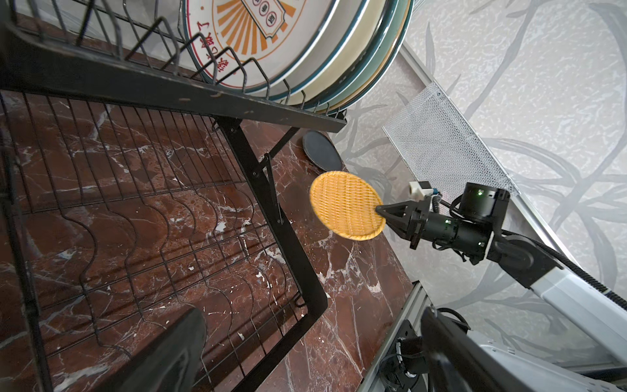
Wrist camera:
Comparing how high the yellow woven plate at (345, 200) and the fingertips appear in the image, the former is higher.
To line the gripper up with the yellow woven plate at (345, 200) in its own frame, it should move 0.077 m right and 0.156 m down.
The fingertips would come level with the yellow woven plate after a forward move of 0.393 m.
